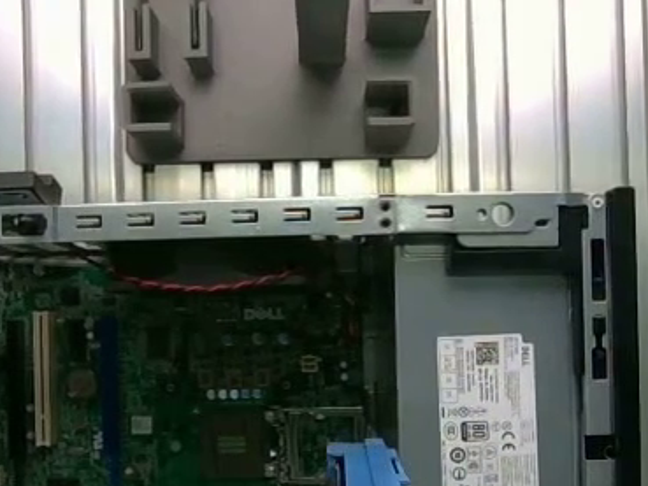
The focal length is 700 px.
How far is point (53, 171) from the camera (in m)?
0.47
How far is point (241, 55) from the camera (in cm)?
46.0
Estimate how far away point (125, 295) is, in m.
0.45
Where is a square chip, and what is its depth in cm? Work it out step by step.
Position in the image: (234, 455)
Edge pixels: (234, 409), (234, 478)
Apparent size = 478 − 409 = 69 px
True size ≈ 4.4 cm
Depth = focal length × true size ÷ apparent size = 700 × 4.4 ÷ 69 = 44.6 cm
